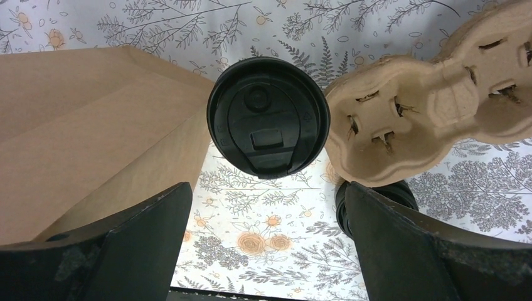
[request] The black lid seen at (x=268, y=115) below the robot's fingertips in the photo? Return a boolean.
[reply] False
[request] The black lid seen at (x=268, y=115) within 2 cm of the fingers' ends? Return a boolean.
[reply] False
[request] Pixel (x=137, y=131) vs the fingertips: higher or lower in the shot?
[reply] Higher
